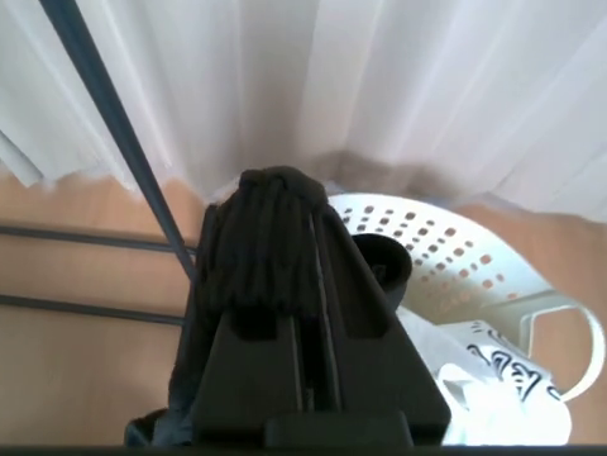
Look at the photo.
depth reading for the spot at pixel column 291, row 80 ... 0.694 meters
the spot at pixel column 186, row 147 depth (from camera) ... 0.843 meters
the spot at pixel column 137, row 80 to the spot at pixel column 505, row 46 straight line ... 0.620 meters
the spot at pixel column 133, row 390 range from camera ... 0.814 meters
